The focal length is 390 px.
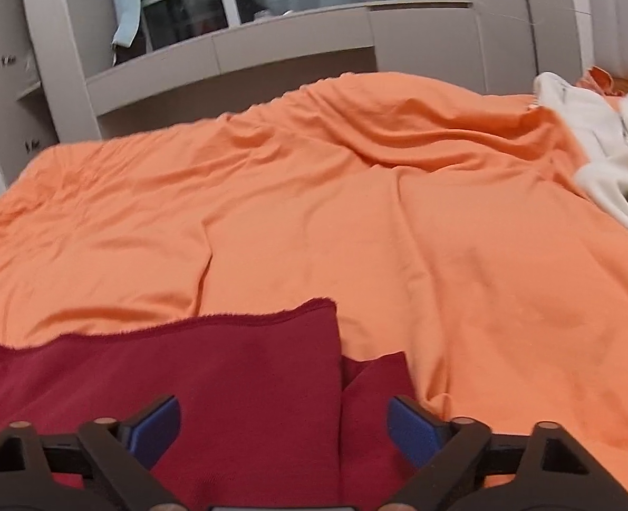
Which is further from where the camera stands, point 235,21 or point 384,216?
point 235,21

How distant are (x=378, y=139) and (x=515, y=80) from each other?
126.0 centimetres

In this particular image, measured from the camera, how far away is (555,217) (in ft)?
1.14

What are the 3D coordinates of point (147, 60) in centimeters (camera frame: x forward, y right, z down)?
(156.7, -75.5, -94.8)

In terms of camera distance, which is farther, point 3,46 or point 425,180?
point 3,46

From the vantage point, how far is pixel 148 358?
268mm

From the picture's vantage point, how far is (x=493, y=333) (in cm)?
25.8

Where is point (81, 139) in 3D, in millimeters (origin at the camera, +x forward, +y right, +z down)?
(1742, -1199, -654)

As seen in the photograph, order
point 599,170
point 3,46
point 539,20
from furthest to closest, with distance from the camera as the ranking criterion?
point 3,46
point 539,20
point 599,170

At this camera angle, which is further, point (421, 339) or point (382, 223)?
point (382, 223)

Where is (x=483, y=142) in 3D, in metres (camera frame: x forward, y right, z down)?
(0.620, 0.296, -0.204)

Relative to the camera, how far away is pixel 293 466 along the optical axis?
17.1 centimetres

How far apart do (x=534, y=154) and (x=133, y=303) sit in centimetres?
63.5

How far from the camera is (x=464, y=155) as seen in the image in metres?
0.60

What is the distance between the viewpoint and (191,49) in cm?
154.4

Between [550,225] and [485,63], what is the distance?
1524 millimetres

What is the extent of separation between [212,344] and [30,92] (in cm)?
232.9

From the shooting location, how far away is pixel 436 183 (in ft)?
1.65

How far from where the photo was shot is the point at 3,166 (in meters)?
1.59

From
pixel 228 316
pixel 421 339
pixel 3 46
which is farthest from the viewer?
pixel 3 46

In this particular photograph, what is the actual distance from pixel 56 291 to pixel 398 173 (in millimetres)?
510

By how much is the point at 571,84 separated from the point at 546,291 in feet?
5.94

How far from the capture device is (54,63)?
5.054 ft
